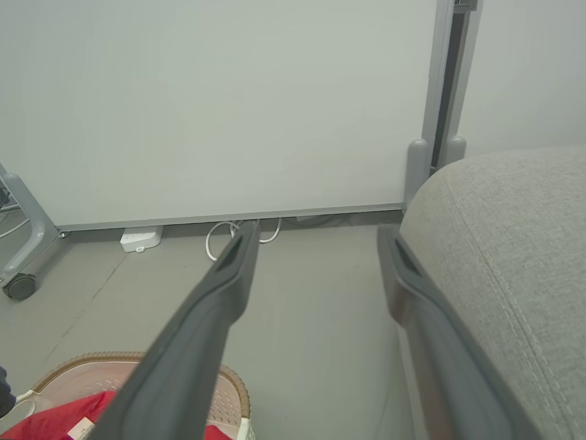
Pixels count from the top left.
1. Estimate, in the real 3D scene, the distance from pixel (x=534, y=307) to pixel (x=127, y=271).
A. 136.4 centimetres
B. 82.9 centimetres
B
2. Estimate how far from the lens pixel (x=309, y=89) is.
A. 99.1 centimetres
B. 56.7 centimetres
B
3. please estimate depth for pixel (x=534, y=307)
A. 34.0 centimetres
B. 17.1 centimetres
B
